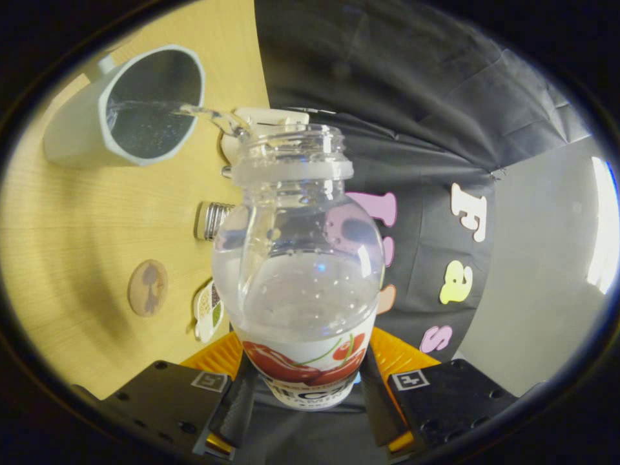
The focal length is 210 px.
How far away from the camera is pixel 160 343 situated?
0.220 m

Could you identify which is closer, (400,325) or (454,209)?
(400,325)

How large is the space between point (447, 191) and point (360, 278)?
1.188 meters

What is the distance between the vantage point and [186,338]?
314mm

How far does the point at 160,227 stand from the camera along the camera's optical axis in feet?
0.819

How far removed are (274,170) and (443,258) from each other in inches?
43.42

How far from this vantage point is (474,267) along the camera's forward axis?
958 millimetres

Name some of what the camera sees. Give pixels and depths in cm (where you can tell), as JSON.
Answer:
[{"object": "bottle", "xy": [298, 270], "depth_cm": 6.7}, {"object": "wooden table", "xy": [75, 226]}, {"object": "thin clear stream", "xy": [204, 115]}, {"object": "cup", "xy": [128, 107]}]

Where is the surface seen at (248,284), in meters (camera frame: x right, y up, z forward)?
(-0.021, -0.020, 0.069)

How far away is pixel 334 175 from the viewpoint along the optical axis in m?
0.070

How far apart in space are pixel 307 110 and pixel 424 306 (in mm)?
1222

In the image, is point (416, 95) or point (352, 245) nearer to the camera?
point (352, 245)

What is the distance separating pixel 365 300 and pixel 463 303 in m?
1.303

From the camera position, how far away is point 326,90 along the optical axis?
70.3 cm

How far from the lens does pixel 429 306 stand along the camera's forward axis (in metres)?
0.877

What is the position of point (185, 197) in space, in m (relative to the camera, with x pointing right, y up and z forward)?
(-0.210, 0.070, 0.309)

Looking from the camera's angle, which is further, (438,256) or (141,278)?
(438,256)

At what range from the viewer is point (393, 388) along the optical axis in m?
0.057
